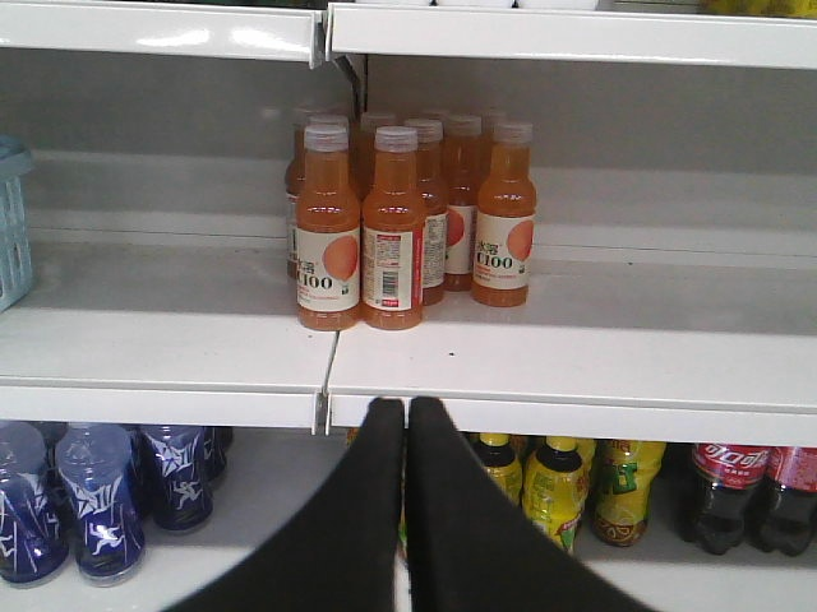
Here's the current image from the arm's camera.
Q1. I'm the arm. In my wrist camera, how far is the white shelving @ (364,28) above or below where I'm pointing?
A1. up 3.1 inches

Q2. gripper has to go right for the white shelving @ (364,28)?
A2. nope

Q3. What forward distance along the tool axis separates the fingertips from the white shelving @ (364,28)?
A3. 13.7 inches

